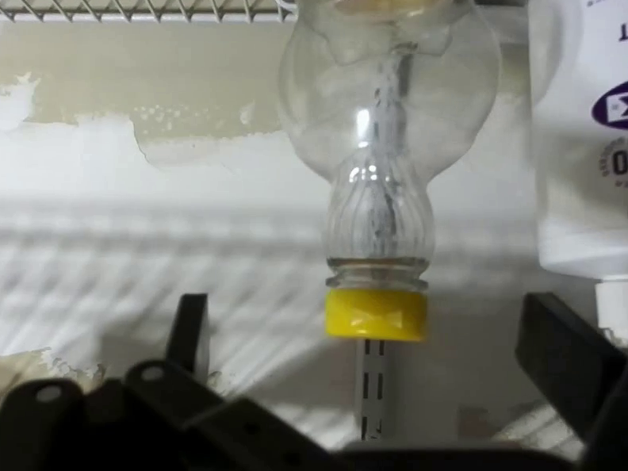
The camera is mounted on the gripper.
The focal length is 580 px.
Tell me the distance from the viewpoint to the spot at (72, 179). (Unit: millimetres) 473 mm.
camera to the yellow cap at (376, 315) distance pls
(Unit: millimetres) 218 mm.
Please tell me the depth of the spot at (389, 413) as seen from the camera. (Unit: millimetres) 432 mm.
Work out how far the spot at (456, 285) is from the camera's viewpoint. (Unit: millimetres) 450 mm.
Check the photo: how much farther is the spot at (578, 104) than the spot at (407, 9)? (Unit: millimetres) 48 mm.
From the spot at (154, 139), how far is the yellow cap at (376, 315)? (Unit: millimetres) 324 mm.
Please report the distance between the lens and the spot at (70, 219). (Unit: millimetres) 467 mm.
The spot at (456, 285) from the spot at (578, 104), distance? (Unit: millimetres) 198 mm.
